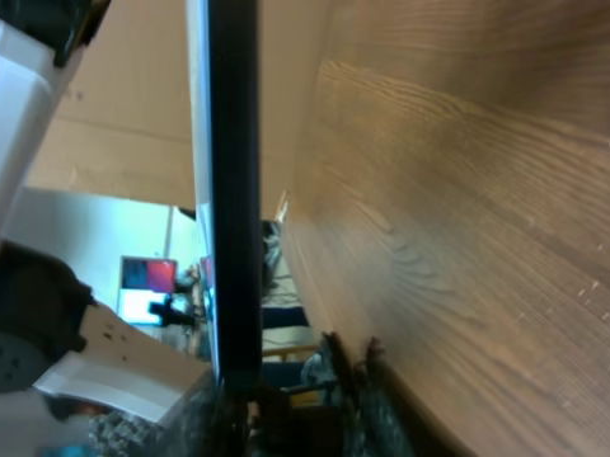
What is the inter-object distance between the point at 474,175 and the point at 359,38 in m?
0.395

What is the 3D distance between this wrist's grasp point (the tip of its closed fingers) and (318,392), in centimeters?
46.8

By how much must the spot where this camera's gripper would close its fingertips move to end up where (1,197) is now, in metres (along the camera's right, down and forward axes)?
(-0.181, -0.053, 0.150)

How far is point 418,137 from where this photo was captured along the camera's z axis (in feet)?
1.506

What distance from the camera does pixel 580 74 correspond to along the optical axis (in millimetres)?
280

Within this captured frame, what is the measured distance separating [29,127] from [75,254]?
10.546 feet

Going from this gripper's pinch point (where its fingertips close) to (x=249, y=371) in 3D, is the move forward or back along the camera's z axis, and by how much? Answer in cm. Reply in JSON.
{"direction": "back", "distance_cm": 2.2}

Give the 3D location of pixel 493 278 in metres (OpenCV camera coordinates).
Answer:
(0.153, 0.041, 0.332)

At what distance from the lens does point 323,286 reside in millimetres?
668

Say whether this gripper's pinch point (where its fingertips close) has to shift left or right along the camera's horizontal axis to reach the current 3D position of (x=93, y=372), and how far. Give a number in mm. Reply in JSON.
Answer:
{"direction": "left", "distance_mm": 162}

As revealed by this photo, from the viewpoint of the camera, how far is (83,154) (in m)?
0.771

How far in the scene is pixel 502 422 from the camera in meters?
0.306

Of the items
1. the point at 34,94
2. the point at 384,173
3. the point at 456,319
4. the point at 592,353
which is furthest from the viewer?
the point at 384,173

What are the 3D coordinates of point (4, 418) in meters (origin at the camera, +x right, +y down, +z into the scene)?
(-2.556, 1.618, 3.510)

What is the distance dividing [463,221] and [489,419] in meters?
0.165

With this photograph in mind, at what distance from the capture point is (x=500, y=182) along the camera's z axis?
13.32 inches

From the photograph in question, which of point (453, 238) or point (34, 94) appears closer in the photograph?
point (34, 94)

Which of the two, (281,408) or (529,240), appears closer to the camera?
(529,240)

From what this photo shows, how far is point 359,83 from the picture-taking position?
2.086ft

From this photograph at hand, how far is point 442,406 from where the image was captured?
36.9 cm

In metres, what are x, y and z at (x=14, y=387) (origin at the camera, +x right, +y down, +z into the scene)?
(-0.198, 0.109, 0.282)

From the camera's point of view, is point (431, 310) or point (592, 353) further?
point (431, 310)

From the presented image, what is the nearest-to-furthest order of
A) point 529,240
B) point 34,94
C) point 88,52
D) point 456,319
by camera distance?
point 34,94 < point 529,240 < point 456,319 < point 88,52

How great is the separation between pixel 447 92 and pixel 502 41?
0.074 meters

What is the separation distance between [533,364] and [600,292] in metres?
0.072

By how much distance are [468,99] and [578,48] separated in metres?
0.110

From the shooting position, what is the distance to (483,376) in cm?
32.9
